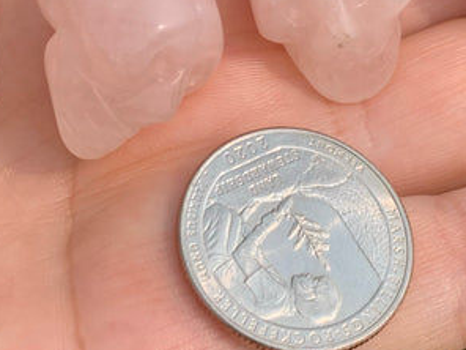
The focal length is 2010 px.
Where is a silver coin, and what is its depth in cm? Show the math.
Position in the image: (296, 242)
Edge pixels: (202, 166), (391, 317)
Span in pixels = sqrt((391 - 202)^2 + (317 - 166)^2) = 242 px
Real span ≈ 2.5 cm
Distance from the camera = focal length * real span / span in pixels = 2010 * 2.5 / 242 = 20.8 cm
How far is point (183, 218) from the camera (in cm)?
20.2
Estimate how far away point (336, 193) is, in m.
0.208
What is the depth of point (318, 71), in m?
0.218
